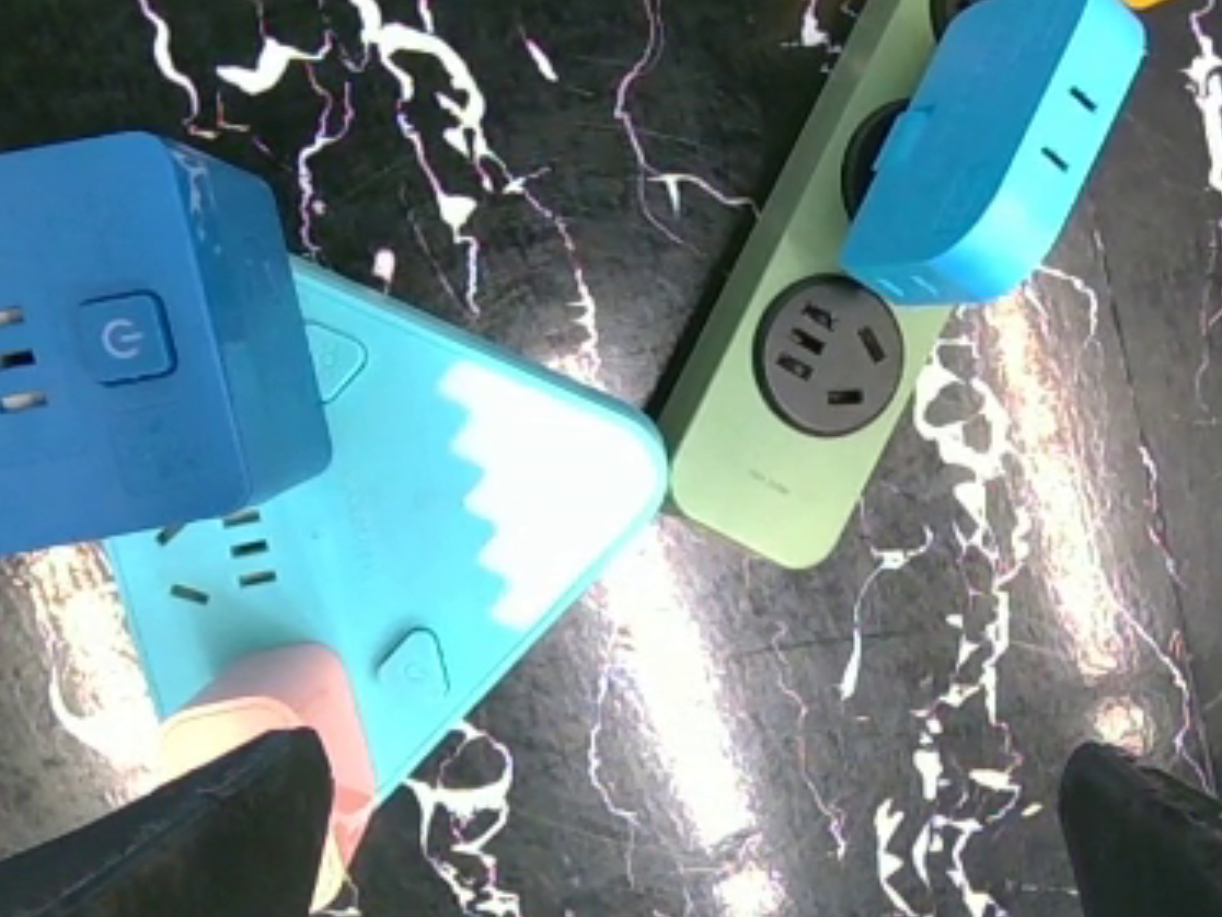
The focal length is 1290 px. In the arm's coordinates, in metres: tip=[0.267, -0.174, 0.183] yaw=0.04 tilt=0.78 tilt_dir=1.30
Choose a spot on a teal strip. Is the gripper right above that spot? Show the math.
Teal strip: pixel (484, 514)
Going straight down, the gripper lands at: (524, 618)
Offset right in the image ≈ -0.008 m
Offset up in the image ≈ 0.022 m
Image right, in the arm's axes = (cos(yaw), sin(yaw)) = (cos(0.04), sin(0.04)) = (0.999, 0.040)
Image up, in the arm's axes = (-sin(yaw), cos(yaw)) = (-0.040, 0.999)
Move = offset right · image right + offset up · image up = -0.008 · (0.999, 0.040) + 0.022 · (-0.040, 0.999) = (-0.009, 0.022) m
Goal = tip + move = (0.267, -0.174) + (-0.009, 0.022) = (0.258, -0.152) m
Distance to move = √((-0.009)² + 0.022²) = 0.024 m
Lined up (within 0.02 m)? 0.024 ≥ 0.02, so no
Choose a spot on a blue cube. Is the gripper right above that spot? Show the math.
Blue cube: pixel (37, 353)
Going straight down, the gripper lands at: (524, 618)
Offset right in the image ≈ -0.082 m
Offset up in the image ≈ 0.050 m
Image right, in the arm's axes = (cos(yaw), sin(yaw)) = (cos(0.04), sin(0.04)) = (0.999, 0.040)
Image up, in the arm's axes = (-sin(yaw), cos(yaw)) = (-0.040, 0.999)
Move = offset right · image right + offset up · image up = -0.082 · (0.999, 0.040) + 0.050 · (-0.040, 0.999) = (-0.084, 0.047) m
Goal = tip + move = (0.267, -0.174) + (-0.084, 0.047) = (0.183, -0.127) m
Distance to move = √((-0.084)² + 0.047²) = 0.096 m
Lined up (within 0.02 m)? 0.096 ≥ 0.02, so no
